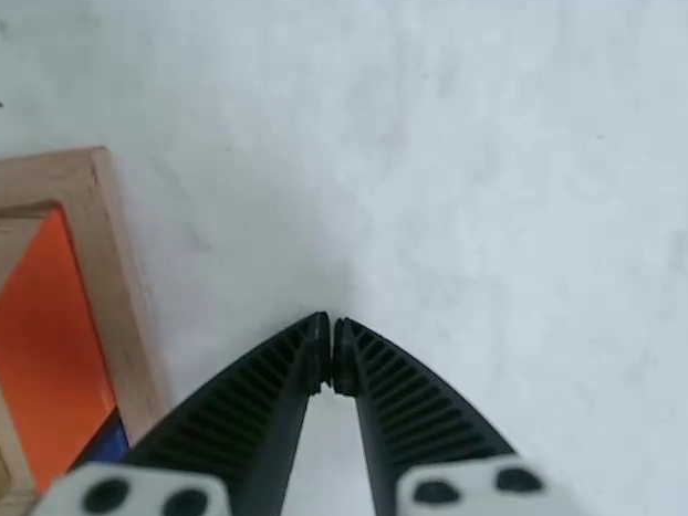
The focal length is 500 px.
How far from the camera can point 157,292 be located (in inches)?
4.67

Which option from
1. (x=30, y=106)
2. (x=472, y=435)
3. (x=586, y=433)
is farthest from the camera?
(x=586, y=433)

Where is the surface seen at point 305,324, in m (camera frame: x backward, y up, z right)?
(-0.116, -0.015, -0.009)

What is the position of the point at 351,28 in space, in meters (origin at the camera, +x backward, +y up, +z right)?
(-0.102, 0.047, 0.001)

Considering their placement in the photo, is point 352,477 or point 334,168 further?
point 352,477

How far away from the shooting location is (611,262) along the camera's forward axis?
11.9cm

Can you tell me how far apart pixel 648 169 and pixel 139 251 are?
11.8 cm

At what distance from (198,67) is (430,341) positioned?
0.269ft

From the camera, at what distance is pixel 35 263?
0.106 metres

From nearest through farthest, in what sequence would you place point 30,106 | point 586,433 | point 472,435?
1. point 472,435
2. point 30,106
3. point 586,433

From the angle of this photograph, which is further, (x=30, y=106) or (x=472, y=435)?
(x=30, y=106)

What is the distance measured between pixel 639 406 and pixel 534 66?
0.092m

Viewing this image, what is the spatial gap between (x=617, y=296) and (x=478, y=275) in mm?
35

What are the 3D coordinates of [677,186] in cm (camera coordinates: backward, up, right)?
(-11.4, 1.7, 7.7)

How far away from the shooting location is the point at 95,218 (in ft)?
0.343

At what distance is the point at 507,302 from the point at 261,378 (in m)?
0.062

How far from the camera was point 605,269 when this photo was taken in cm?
11.9

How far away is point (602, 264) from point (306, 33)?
0.086 m

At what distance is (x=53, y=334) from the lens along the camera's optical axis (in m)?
0.111

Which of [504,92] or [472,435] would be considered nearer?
[472,435]

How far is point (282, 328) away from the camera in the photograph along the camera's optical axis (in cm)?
11.9

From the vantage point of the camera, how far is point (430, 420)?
0.290ft

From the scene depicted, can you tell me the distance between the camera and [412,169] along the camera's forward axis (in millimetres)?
111
